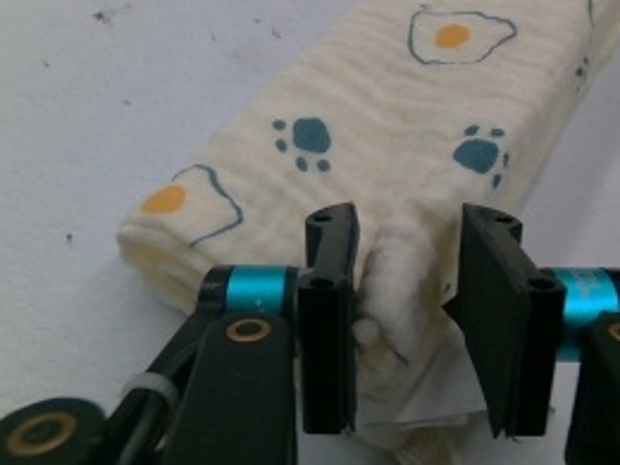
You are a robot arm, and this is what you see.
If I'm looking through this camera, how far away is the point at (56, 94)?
It's roughly 162 mm from the lens.
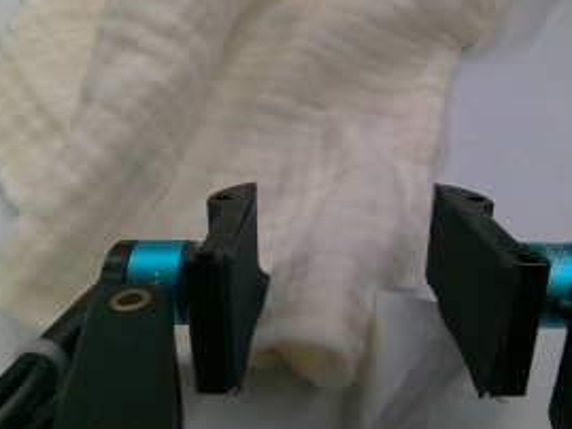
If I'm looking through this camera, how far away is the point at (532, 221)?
It's roughly 142 mm from the lens.
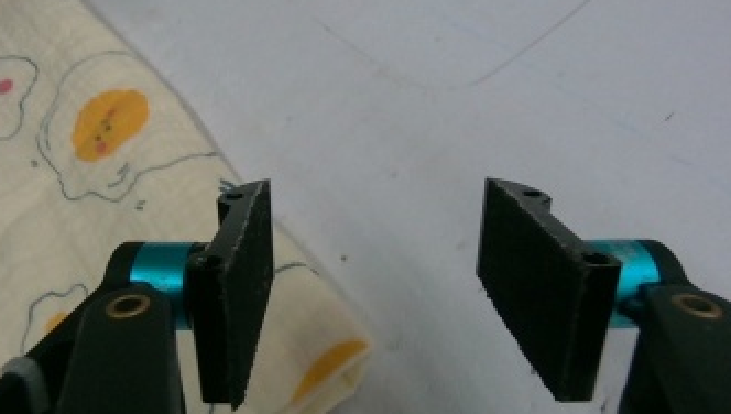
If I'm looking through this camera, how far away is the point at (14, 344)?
It's roughly 155 mm from the lens.
